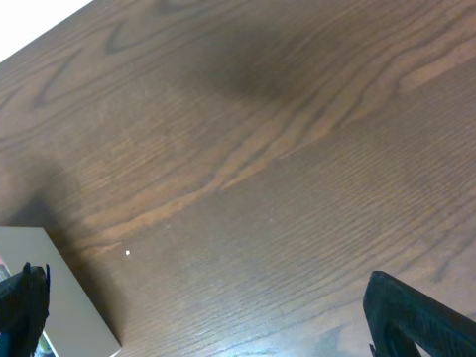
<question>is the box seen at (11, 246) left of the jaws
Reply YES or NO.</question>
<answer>YES</answer>
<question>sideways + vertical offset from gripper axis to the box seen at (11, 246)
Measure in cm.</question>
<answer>Shift 21.8 cm left and 14.8 cm down.</answer>
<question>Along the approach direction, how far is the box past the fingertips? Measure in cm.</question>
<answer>21.9 cm along the approach axis.</answer>
